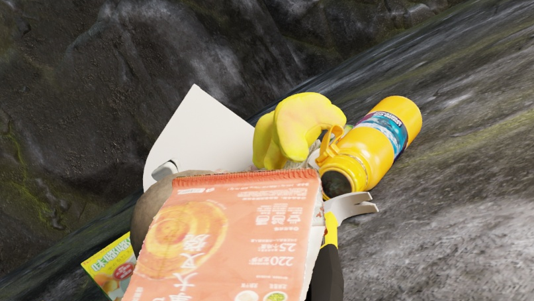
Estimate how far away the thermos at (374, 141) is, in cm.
84.1
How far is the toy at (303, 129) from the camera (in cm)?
93.9
